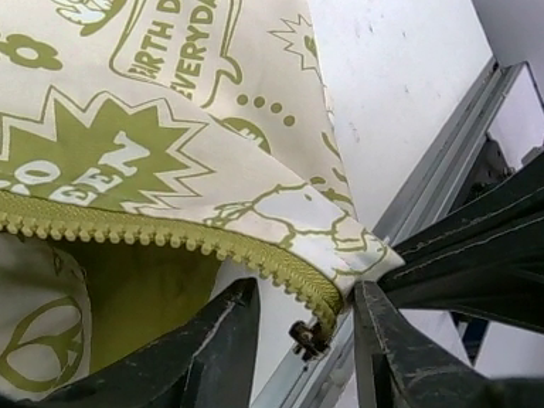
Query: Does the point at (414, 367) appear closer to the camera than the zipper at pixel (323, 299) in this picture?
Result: Yes
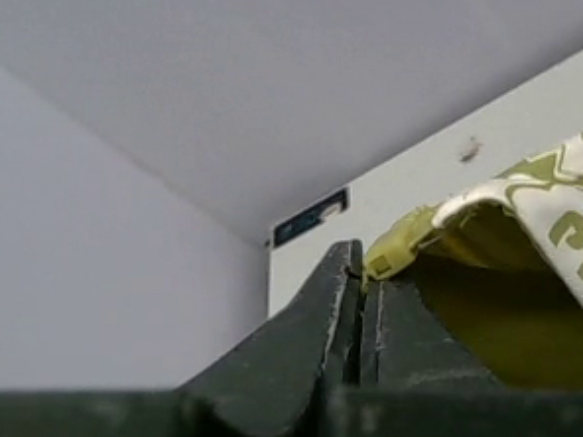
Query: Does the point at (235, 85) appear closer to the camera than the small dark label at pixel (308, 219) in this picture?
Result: Yes
